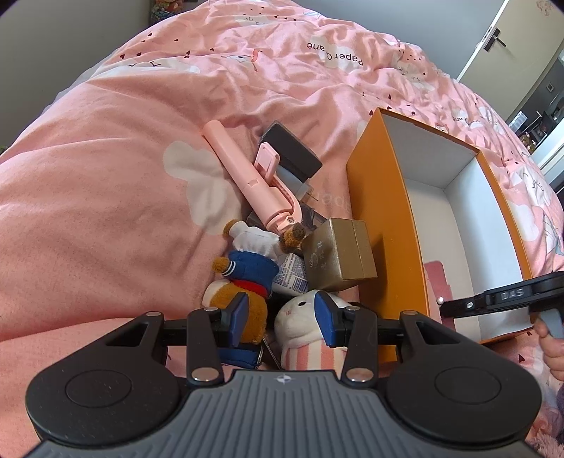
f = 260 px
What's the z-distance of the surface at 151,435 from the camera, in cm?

3.7 centimeters.

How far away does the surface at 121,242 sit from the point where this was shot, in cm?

15.5 centimeters.

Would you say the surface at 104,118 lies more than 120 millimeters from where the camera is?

Yes.

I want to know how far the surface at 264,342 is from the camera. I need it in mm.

223 millimeters.

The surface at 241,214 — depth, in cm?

27.9 centimeters.

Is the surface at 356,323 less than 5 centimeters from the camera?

No.

